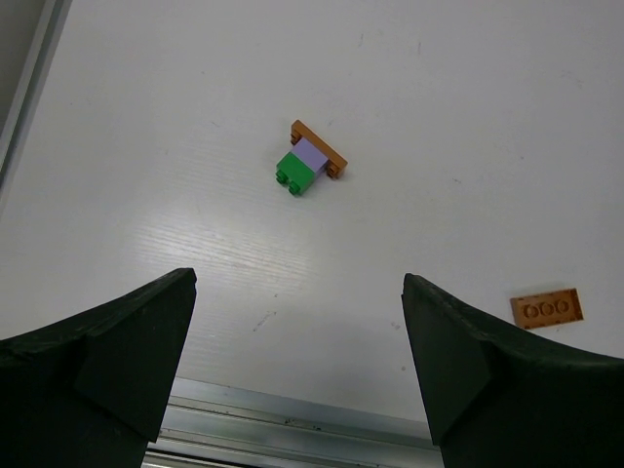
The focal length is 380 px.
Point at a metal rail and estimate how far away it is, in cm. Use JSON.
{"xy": [293, 424], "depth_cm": 35.3}
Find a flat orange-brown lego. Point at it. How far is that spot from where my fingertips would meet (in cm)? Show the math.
Where the fingertips would meet: pixel (296, 280), depth ≈ 14.9 cm
Flat orange-brown lego: pixel (546, 308), depth ≈ 37.2 cm
Forward = object depth - fingertip depth = 37.2 - 14.9 = 22.3 cm
Right of the fingertips ≈ 23.6 cm
Down from the fingertips ≈ 5.3 cm
Total distance = sqrt(forward^2 + right^2 + down^2) = sqrt(22.3^2 + 23.6^2 + 5.3^2) = 32.9 cm
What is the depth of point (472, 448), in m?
0.084
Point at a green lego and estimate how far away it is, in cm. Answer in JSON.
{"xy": [297, 172], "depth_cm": 34.9}
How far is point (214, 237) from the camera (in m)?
0.367
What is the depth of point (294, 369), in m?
0.355
